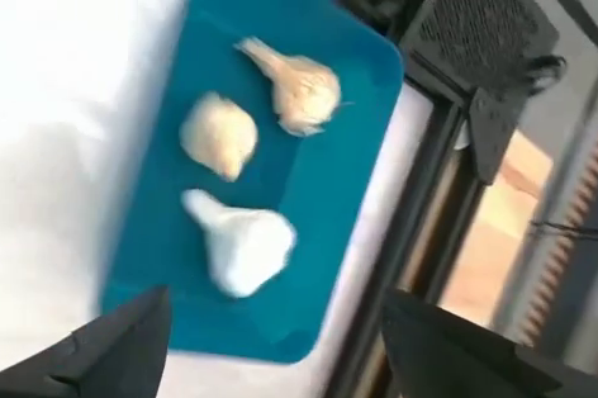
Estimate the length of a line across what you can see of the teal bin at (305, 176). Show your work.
True size ≈ 12.7 cm
Edge pixels: (149, 144), (358, 206)
Size in pixels = √((358 − 149)² + (206 − 144)²) = 218 px
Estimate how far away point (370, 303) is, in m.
0.33
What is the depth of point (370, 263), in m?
0.33
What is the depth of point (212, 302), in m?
0.27
